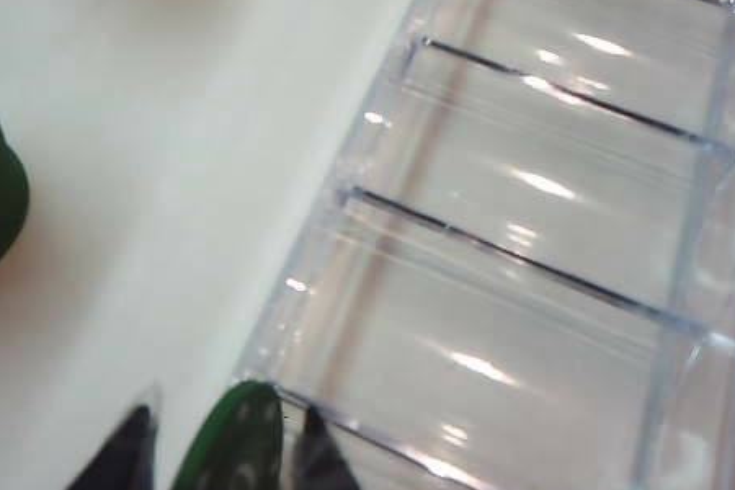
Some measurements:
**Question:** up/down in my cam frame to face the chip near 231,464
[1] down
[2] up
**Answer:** [1] down

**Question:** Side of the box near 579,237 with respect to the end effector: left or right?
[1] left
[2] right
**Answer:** [2] right

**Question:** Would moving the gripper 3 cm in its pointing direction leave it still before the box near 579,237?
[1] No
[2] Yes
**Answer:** [2] Yes

